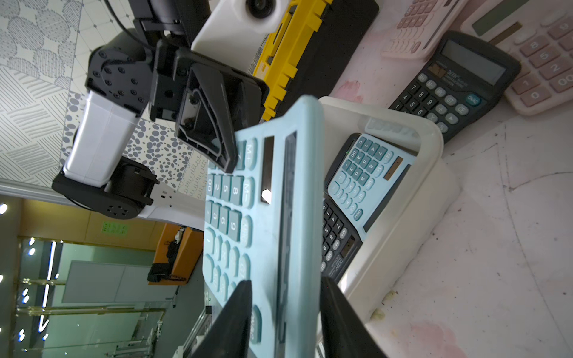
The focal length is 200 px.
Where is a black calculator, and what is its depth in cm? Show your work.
Position in the image: (460, 85)
Edges: (426, 63), (488, 111)
Apparent span = √((488 − 426)² + (111 − 63)²) = 78 px
Actual span ≈ 11.5 cm
Depth = focal length × actual span ÷ apparent span = 200 × 11.5 ÷ 78 = 29.5 cm
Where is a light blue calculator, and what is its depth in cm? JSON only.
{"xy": [263, 213], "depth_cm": 10.9}
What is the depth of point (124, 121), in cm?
26.2
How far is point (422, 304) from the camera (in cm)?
26.3
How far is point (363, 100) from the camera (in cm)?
44.6
